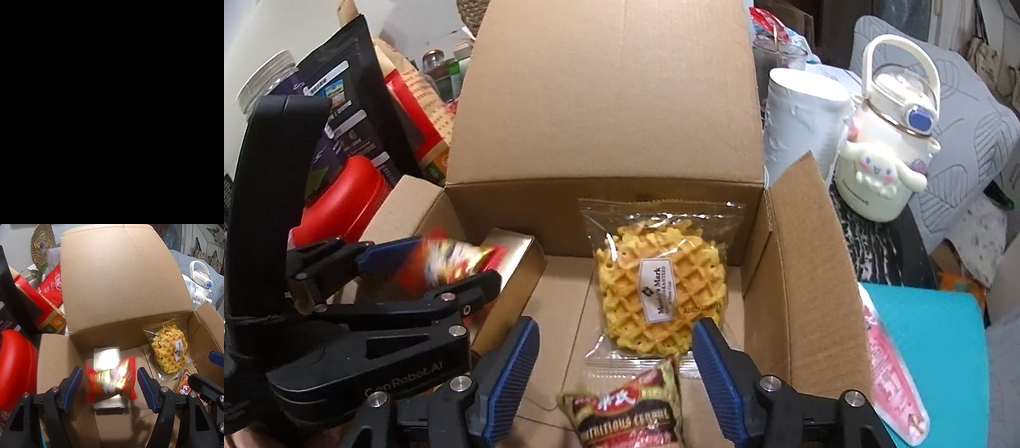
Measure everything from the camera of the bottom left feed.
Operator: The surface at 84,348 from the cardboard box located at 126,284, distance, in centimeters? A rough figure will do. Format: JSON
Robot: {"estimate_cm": 12}
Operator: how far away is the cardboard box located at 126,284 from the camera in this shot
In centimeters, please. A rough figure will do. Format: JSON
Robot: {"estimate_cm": 14}
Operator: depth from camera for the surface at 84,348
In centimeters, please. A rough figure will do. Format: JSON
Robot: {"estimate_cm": 17}
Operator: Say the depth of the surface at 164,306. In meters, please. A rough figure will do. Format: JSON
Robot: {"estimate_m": 0.15}
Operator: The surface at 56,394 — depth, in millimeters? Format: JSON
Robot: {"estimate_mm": 61}
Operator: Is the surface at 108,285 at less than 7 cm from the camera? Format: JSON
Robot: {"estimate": false}
